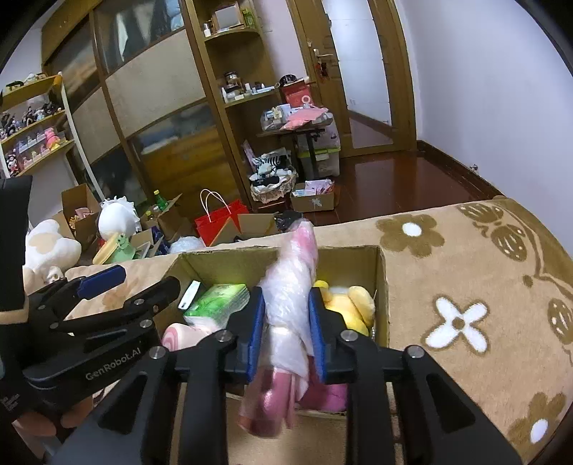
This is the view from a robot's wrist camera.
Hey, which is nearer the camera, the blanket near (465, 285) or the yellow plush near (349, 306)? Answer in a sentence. The yellow plush is closer.
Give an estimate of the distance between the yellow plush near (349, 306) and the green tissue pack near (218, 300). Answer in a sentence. I'd say 15.5cm.
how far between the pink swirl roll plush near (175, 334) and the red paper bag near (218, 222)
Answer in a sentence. My estimate is 71.9cm.
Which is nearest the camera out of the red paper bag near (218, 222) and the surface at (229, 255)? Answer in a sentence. It looks like the surface at (229, 255) is nearer.
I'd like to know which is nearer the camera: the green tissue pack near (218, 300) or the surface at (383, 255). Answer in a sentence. The surface at (383, 255) is closest.
